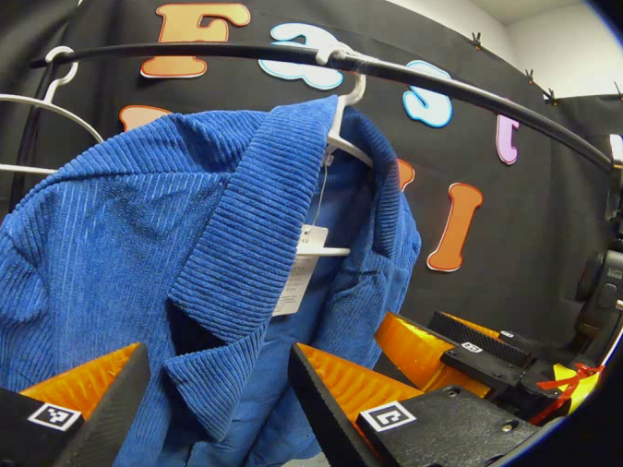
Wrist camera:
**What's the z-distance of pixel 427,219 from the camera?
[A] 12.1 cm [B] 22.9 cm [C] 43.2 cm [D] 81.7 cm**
[D]

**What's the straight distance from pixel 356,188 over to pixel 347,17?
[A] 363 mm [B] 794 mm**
[B]

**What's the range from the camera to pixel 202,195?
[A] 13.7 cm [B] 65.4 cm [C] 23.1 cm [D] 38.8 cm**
[A]

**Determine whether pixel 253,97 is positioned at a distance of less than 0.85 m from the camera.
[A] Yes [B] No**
[A]

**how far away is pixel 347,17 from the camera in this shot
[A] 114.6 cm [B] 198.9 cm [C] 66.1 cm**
[C]

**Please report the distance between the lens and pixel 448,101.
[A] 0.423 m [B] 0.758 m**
[B]

